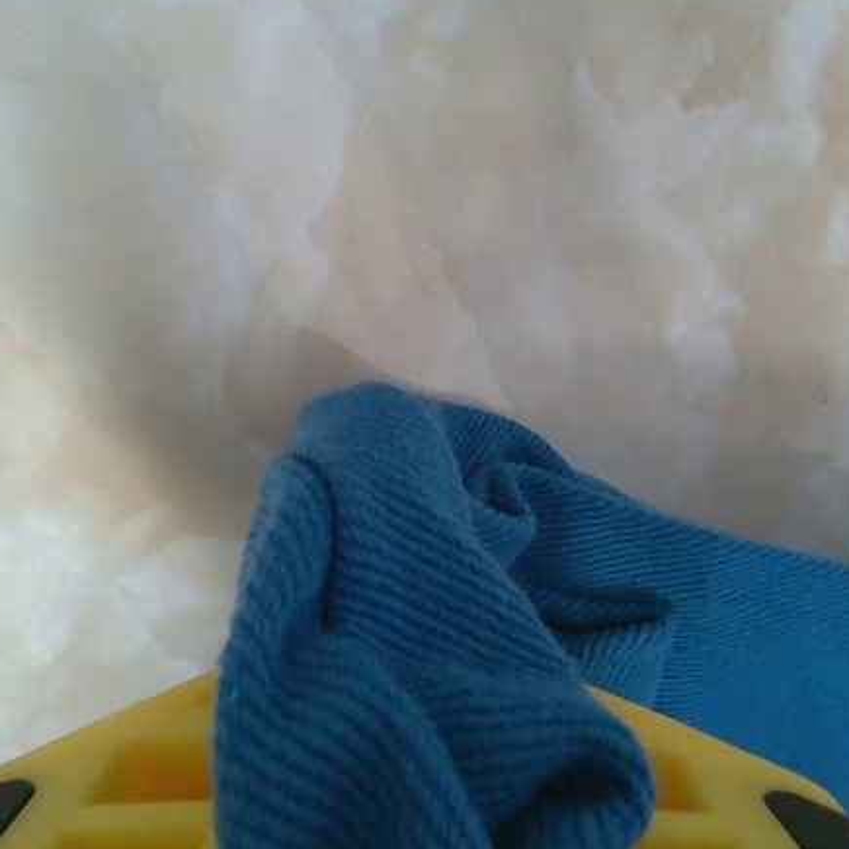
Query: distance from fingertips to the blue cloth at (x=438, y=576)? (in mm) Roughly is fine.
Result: I estimate 30 millimetres.
